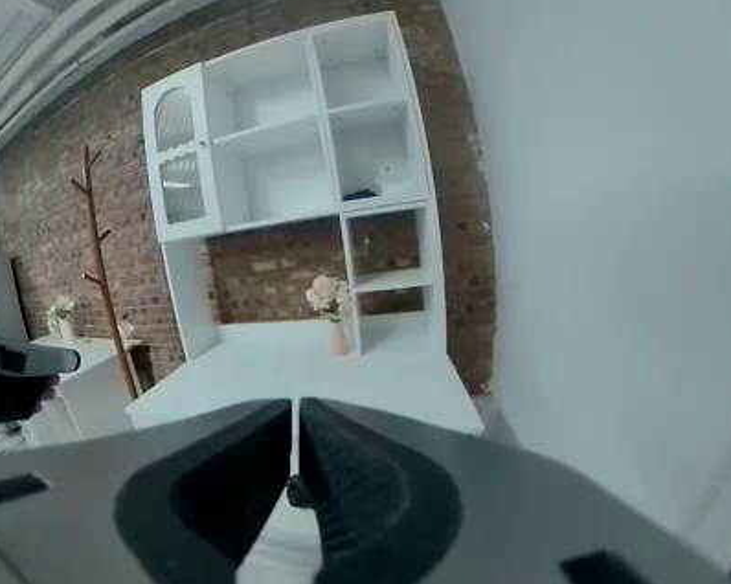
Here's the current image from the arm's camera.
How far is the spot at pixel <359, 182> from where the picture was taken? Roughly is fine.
~103 cm
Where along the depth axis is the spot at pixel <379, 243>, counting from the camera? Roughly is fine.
~117 cm
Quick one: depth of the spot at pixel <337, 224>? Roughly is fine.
~115 cm
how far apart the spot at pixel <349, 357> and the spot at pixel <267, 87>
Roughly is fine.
~114 cm
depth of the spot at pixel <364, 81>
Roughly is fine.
~94 cm
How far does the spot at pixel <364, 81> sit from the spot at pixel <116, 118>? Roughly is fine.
~142 cm
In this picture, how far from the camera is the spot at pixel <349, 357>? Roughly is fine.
~99 cm
